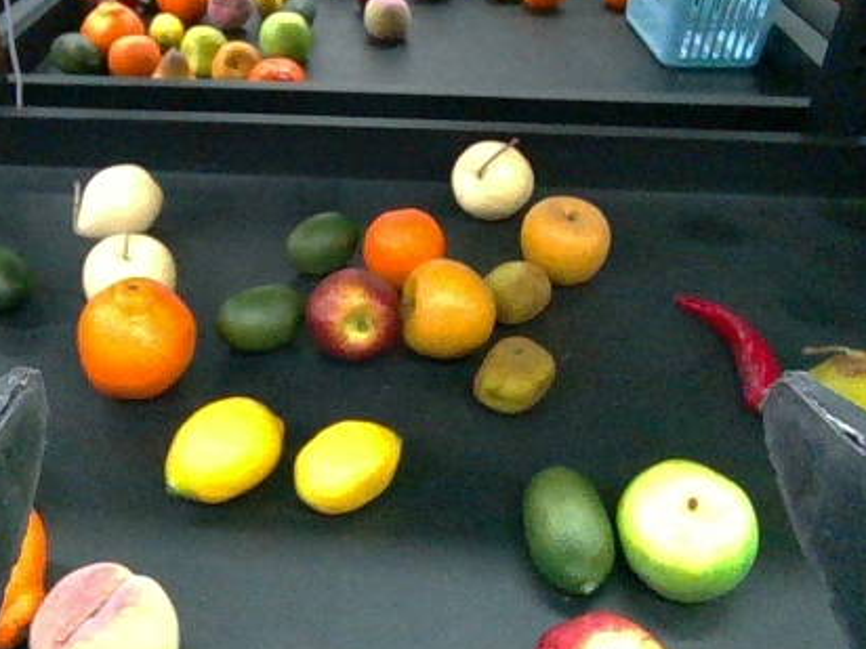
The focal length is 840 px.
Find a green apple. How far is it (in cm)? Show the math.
Location: (688, 524)
Opposite edges: (640, 577), (734, 483)
Size in pixels = sqrt((734 - 640)^2 + (577 - 483)^2) = 133 px
Actual size: about 8.9 cm
Depth = focal length * actual size / size in pixels = 840 * 8.9 / 133 = 56.2 cm
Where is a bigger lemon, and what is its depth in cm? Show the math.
Location: (225, 450)
Opposite edges: (208, 503), (243, 397)
Size in pixels = sqrt((243 - 208)^2 + (503 - 397)^2) = 112 px
Actual size: about 7.9 cm
Depth = focal length * actual size / size in pixels = 840 * 7.9 / 112 = 59.2 cm
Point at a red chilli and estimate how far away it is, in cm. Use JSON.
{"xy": [757, 362], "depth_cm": 72.5}
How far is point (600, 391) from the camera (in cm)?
72.0
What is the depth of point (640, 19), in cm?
165.5
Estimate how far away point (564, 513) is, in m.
0.559
